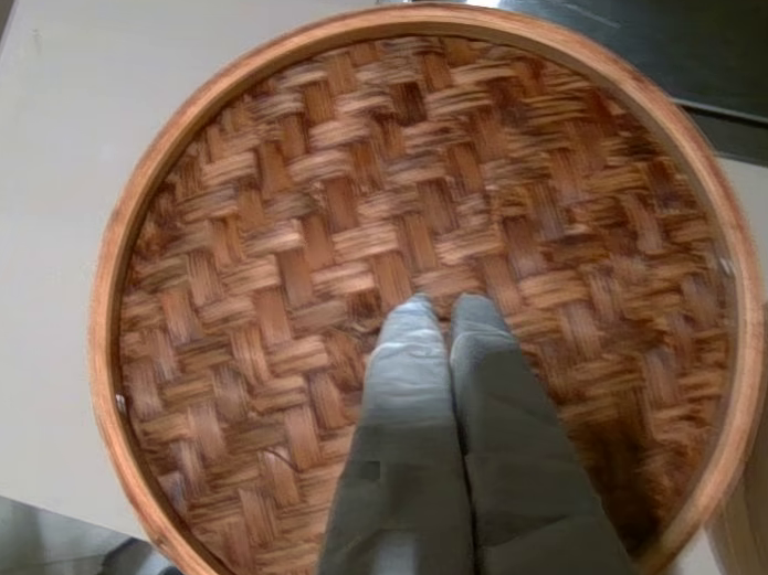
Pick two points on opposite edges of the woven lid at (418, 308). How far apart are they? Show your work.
True size: about 27.1 cm
Edges: (93, 368), (750, 247)
Size in pixels = sqrt((750 - 93)^2 + (368 - 247)^2) = 668 px
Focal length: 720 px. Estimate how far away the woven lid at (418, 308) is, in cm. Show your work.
Distance from the camera = focal length * true size / size in pixels = 720 * 27.1 / 668 = 29.2 cm
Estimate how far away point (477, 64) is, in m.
0.30
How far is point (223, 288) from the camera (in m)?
0.30
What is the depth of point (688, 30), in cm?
36.8
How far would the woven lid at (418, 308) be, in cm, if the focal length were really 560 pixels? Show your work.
Distance from the camera = focal length * true size / size in pixels = 560 * 27.1 / 668 = 22.7 cm
